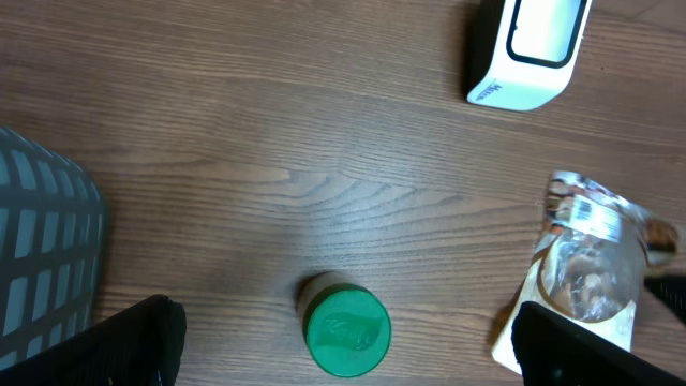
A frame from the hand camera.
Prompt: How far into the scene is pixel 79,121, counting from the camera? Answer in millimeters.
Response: 309 mm.

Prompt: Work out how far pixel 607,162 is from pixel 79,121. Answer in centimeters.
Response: 57.2 cm.

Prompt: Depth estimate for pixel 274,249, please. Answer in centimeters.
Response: 33.5 cm.

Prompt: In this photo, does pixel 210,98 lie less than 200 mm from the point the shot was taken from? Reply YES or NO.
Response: NO.

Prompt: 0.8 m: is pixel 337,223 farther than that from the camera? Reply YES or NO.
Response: NO.

